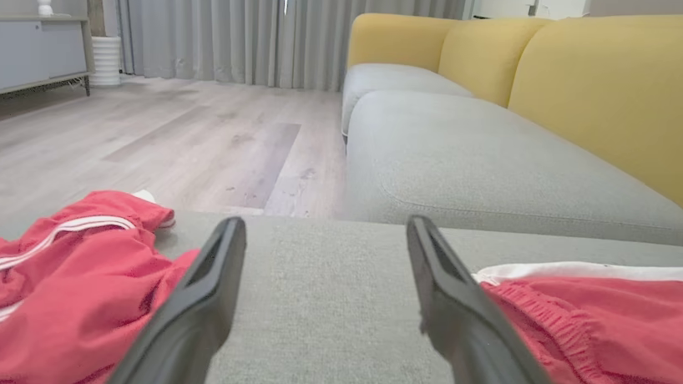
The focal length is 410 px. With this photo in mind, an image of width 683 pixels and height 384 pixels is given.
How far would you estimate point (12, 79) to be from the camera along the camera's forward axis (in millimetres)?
1975

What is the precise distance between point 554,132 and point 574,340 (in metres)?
1.18

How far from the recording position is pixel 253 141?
2.03 meters

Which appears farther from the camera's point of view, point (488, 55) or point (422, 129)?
point (488, 55)

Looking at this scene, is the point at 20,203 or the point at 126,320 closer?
the point at 126,320

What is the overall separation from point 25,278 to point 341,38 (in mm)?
3572

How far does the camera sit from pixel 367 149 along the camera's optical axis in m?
0.94

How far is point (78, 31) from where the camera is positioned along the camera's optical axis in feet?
8.10

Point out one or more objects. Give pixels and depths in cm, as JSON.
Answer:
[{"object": "wood floor", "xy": [41, 145], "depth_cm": 169.3}]

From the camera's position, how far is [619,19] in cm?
111.1

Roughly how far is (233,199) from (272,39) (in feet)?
8.39

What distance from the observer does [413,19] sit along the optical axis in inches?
108.28

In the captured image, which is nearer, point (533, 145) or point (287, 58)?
point (533, 145)

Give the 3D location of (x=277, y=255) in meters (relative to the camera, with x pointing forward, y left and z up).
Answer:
(0.370, 0.058, -0.058)

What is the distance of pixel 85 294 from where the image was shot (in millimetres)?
220

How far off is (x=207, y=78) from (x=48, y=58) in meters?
1.55

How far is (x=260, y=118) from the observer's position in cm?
248.7

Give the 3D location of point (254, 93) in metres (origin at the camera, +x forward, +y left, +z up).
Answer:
(3.265, 0.700, 0.798)
